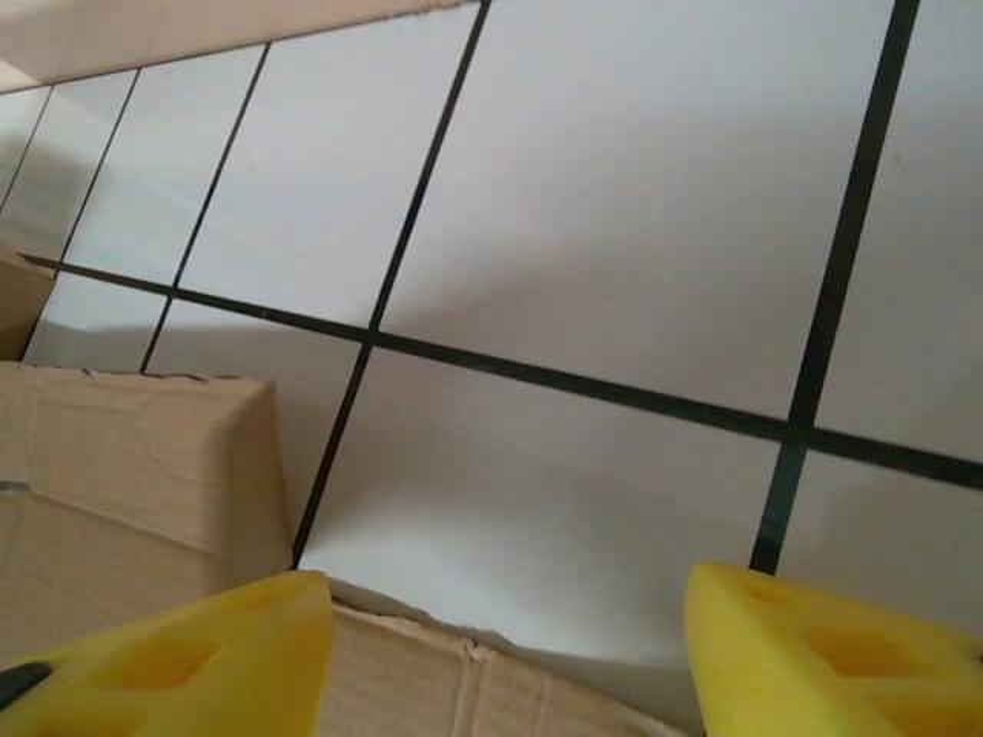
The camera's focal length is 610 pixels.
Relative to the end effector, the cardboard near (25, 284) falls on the left.
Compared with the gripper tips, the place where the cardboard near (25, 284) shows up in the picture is higher.
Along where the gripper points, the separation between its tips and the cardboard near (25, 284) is 17.7cm.
